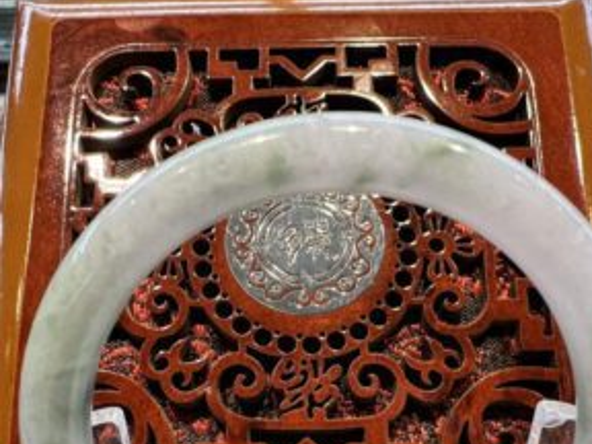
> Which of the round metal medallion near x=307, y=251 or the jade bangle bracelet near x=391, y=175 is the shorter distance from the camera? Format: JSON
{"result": "jade bangle bracelet"}
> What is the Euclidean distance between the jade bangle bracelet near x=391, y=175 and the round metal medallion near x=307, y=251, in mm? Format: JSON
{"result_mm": 59}
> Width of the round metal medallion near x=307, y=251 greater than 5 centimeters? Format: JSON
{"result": false}
